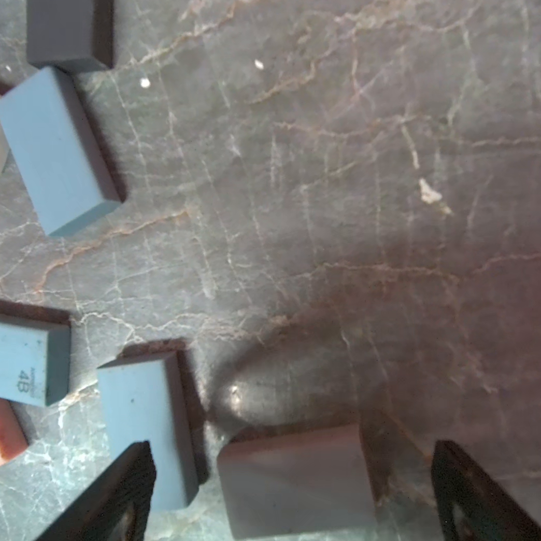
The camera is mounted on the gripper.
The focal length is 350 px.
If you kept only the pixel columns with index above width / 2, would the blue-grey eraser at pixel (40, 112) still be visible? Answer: no
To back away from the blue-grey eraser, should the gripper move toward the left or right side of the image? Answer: right
